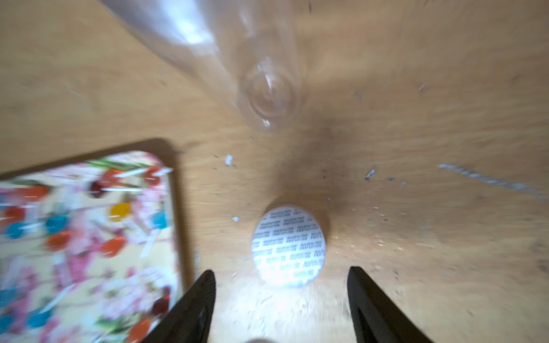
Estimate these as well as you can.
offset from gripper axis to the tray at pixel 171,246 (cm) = left by 9.0; down by 3.7
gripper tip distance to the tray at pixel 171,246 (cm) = 11.0
